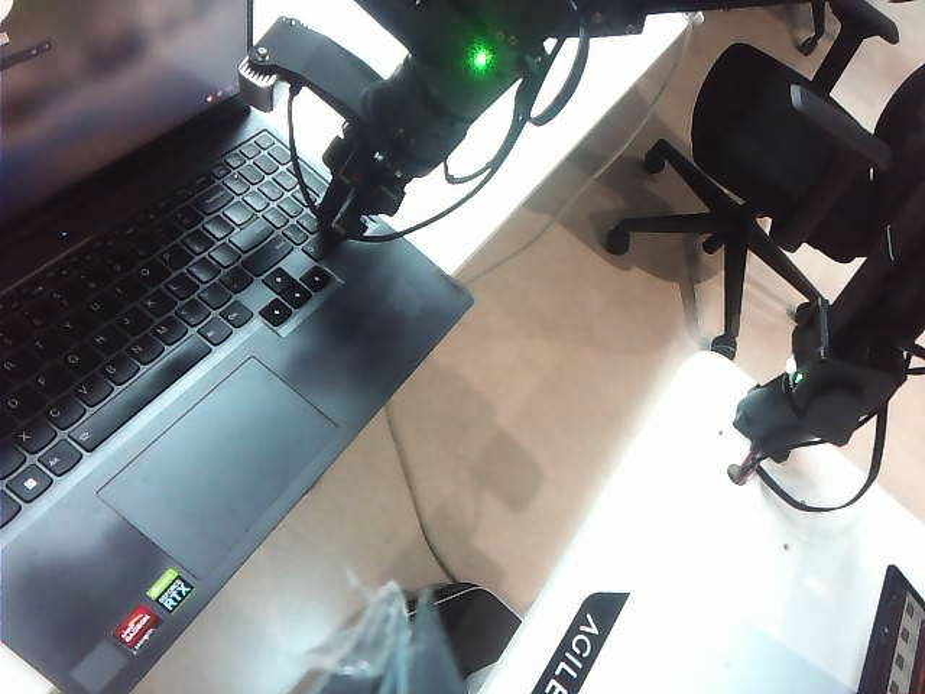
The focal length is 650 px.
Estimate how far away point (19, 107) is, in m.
0.353
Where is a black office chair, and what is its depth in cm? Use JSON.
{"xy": [788, 161], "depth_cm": 145.1}
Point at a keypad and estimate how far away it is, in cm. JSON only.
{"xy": [291, 246], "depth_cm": 48.5}
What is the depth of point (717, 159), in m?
1.486
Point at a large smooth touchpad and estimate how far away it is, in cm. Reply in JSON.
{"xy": [218, 450], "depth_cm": 39.9}
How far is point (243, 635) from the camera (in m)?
1.031
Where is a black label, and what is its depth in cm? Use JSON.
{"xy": [578, 652], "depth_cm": 44.5}
